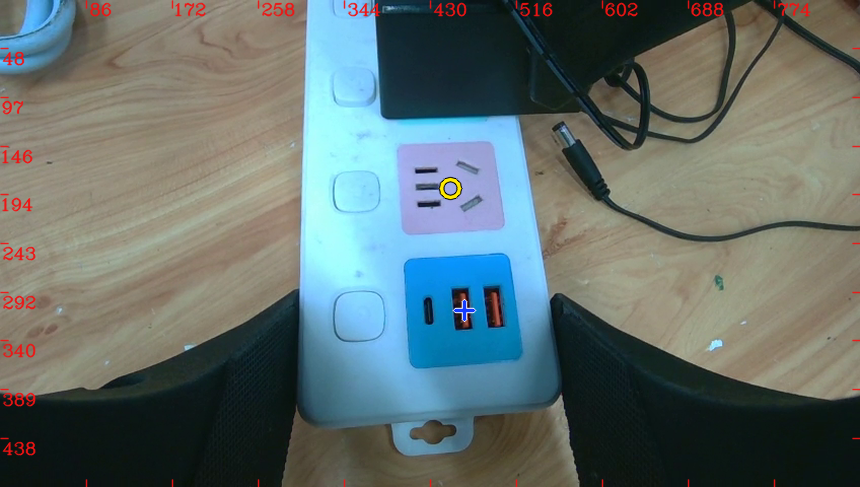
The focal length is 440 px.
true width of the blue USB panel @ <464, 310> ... 3.3 centimeters.
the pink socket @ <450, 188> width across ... 3.4 centimeters.
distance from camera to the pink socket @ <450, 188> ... 14.6 centimeters.
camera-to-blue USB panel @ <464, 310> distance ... 13.3 centimeters.
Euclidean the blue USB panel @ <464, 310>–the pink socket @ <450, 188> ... 4.1 centimeters.
